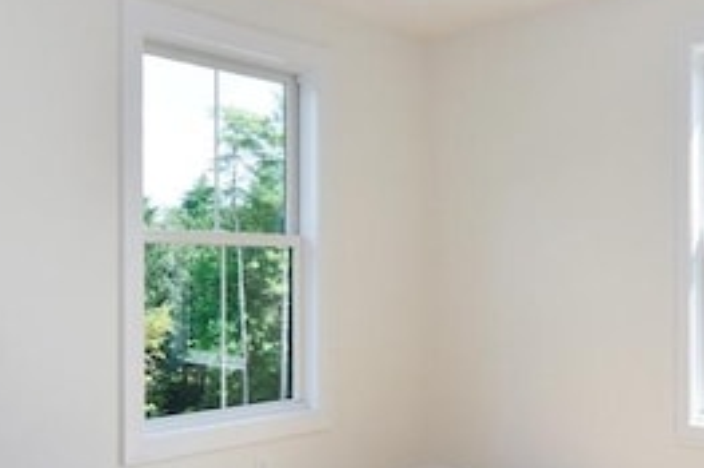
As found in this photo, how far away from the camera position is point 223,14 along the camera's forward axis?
3858mm

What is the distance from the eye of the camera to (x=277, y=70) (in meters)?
4.18

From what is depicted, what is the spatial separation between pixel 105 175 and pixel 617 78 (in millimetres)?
2323

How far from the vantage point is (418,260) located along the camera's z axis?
4764 millimetres

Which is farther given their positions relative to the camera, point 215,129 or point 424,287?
point 424,287

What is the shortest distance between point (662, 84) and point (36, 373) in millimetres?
2884

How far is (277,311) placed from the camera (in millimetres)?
4200

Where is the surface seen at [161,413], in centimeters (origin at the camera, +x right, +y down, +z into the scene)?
(-81, 78, 370)

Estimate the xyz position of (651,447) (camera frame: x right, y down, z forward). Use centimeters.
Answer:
(137, 98, 372)

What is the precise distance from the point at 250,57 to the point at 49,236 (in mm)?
1271

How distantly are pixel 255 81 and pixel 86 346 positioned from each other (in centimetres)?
150

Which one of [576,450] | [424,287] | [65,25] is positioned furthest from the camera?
[424,287]

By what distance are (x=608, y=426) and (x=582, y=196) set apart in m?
1.12

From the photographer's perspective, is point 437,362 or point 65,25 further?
point 437,362

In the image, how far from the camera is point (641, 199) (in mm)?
3830

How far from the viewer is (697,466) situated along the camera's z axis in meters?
3.56

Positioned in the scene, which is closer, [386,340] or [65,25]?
[65,25]

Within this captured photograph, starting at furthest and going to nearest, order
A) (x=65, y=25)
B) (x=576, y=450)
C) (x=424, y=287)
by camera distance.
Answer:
1. (x=424, y=287)
2. (x=576, y=450)
3. (x=65, y=25)

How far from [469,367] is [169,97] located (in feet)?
6.84

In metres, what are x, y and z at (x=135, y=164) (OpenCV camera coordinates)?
(-0.86, -0.27, 3.54)

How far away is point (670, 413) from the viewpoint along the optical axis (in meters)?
3.67

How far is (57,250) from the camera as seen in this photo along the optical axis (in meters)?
3.31

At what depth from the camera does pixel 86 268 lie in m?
3.40
